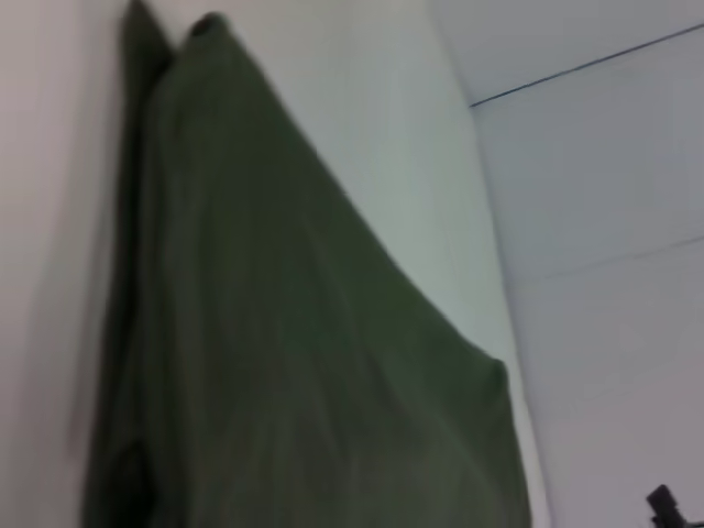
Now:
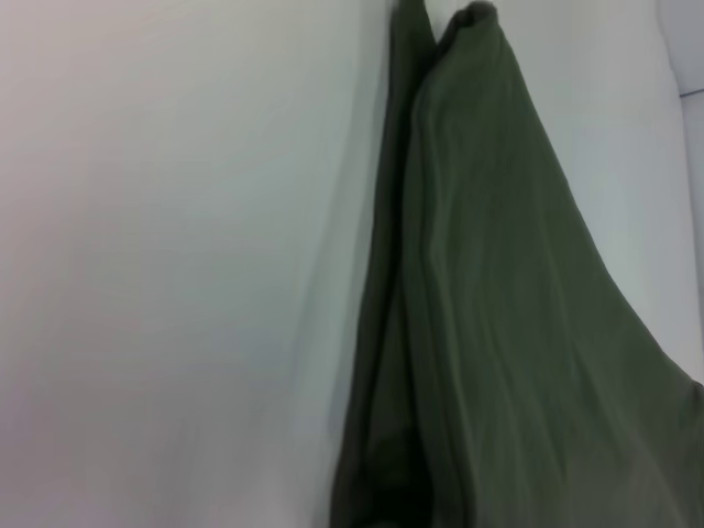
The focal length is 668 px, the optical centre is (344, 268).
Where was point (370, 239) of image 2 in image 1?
[109, 248]
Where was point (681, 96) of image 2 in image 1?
[471, 106]
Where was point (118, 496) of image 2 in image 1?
out of view
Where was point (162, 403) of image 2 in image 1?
out of view
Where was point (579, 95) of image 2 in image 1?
[359, 105]
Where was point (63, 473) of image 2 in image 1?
out of view
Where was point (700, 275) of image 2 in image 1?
[503, 266]
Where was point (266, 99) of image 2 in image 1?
out of view
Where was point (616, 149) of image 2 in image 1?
[405, 154]
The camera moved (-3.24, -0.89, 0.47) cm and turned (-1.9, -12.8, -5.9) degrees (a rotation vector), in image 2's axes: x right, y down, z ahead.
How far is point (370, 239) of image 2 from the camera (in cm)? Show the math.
Same point in image 1: (109, 248)
Lens distortion: small
Corrected for the turn = (109, 248) rotated by (1.9, 12.8, 5.9) degrees = (271, 212)
Parallax in x = 271 − 370 = -99 px
Pixels from centre = 271 − 344 = -73 px
Depth = (focal length × move right − pixels from centre × move ahead) / parallax = (668 × (-3.24) − (-73) × 0.47) / (-99) = (-2164.32 − (-34.31)) / (-99) = -2130.01 / (-99) = 21.5 cm
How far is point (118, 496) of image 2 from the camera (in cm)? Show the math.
Same point in image 1: out of view, so can't triangulate
Estimated depth ≈ 12.7 cm
